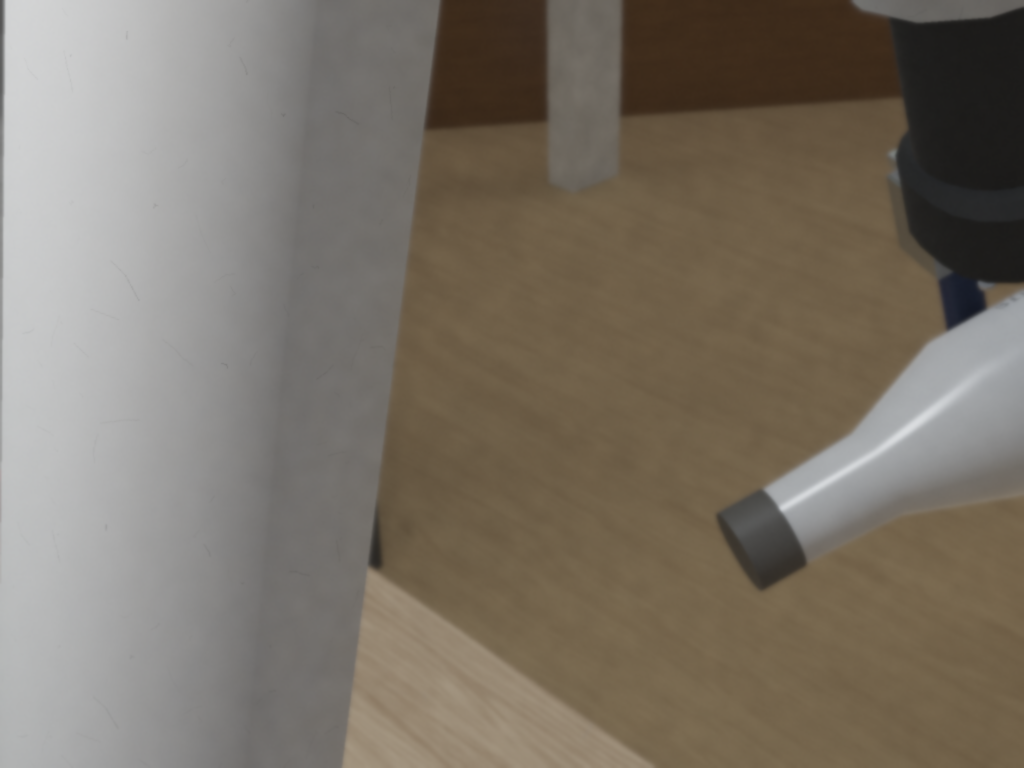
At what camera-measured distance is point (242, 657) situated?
0.277 m

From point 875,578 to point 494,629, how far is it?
601 mm

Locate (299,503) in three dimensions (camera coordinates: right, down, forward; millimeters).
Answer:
(-40, 23, 270)

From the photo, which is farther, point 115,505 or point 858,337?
point 858,337

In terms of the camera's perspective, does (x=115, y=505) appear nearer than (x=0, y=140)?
Yes

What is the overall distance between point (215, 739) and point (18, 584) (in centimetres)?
4.9

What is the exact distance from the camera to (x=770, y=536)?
464mm

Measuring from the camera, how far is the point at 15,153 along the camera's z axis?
0.827 ft

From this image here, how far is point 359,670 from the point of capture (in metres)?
0.676

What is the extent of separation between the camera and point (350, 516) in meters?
0.284

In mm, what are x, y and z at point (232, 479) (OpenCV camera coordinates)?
(-51, 17, 260)

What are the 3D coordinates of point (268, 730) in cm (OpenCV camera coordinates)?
(-4.9, 7.0, 28.9)

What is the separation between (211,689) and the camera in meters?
0.278

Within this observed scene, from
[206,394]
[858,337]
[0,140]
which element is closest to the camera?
[206,394]

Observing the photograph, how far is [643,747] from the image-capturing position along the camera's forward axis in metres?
1.916

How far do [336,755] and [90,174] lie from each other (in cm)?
14.5

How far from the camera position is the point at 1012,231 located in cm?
39.8

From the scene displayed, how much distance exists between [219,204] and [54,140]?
31mm

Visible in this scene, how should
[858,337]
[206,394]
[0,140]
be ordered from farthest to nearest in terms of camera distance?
[858,337]
[0,140]
[206,394]

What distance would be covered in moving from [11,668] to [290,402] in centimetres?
9.1

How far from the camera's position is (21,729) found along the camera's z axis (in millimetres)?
293

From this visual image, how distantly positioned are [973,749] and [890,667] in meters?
0.178

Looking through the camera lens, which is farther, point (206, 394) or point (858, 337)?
point (858, 337)
